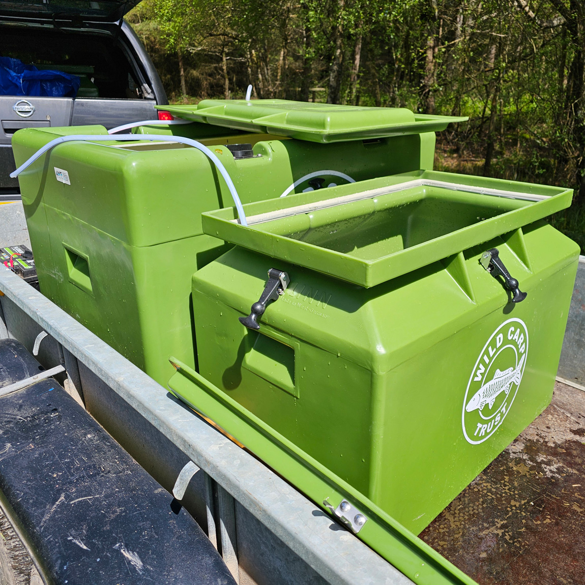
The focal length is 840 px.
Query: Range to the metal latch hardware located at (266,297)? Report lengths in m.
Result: 1.79 m
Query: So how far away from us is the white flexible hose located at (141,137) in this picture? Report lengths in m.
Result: 2.11 m
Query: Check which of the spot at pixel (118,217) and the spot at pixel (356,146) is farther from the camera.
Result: the spot at pixel (356,146)
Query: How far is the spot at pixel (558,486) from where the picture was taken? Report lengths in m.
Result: 2.03 m
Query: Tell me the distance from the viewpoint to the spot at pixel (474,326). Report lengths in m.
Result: 1.83 m
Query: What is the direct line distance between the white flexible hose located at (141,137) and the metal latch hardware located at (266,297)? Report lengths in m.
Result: 0.61 m
